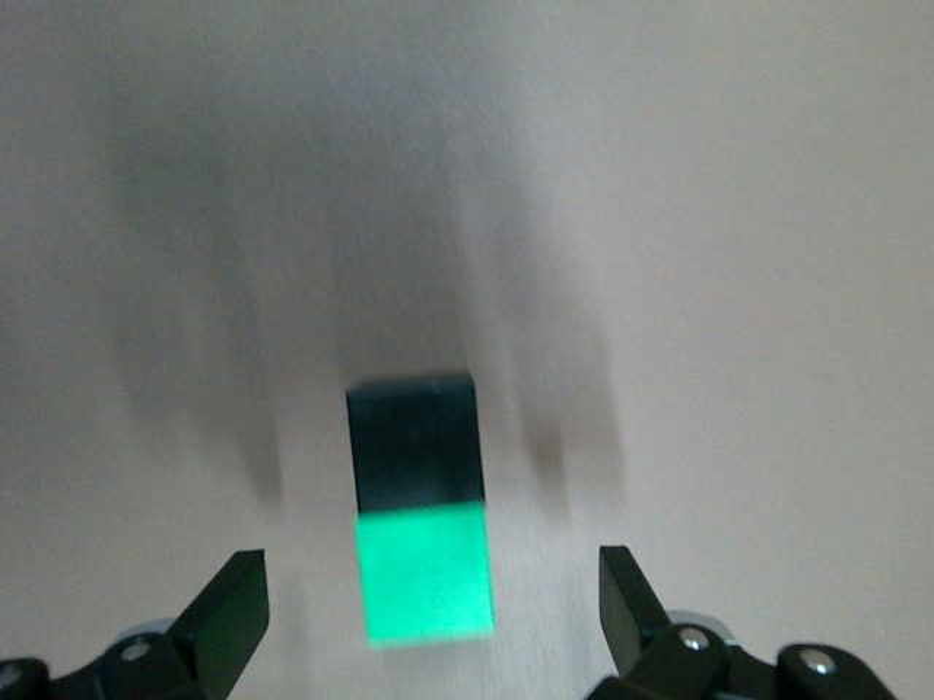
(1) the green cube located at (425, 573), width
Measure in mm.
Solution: 31 millimetres
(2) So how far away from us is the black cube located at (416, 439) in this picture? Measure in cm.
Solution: 14 centimetres
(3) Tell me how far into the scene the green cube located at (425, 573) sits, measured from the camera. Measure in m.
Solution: 0.14 metres
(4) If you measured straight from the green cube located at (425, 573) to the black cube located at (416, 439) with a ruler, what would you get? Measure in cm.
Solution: 3 centimetres
